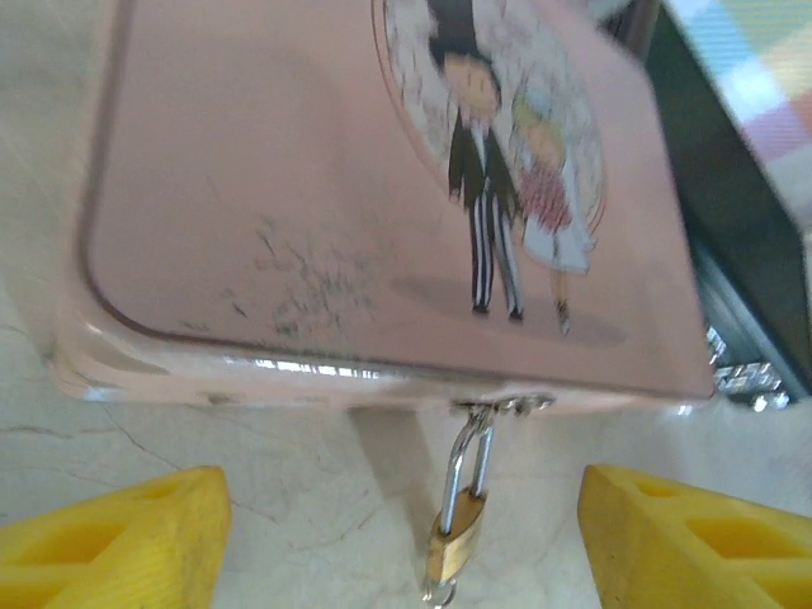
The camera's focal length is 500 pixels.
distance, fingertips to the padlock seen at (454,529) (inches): 4.1
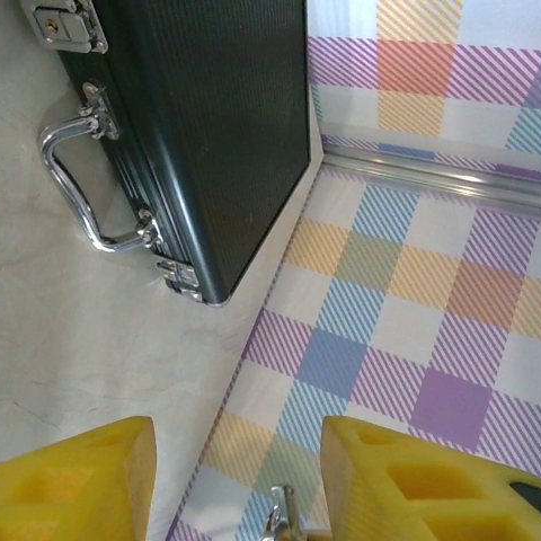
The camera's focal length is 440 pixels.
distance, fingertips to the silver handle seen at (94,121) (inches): 8.0
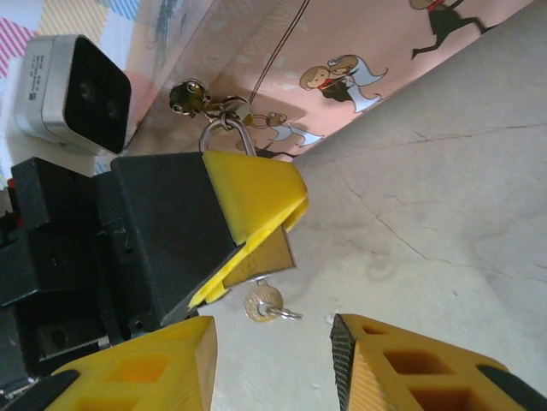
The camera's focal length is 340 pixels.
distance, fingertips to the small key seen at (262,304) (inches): 1.5
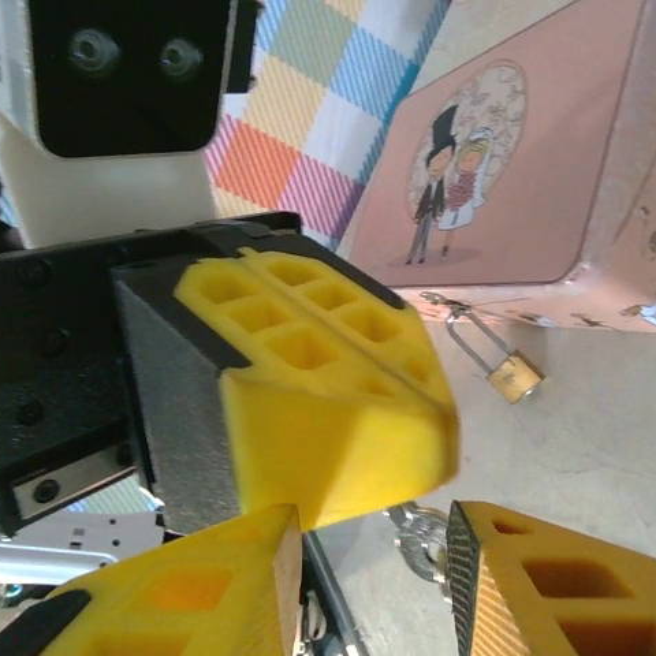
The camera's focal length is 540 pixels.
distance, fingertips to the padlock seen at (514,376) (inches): 10.9
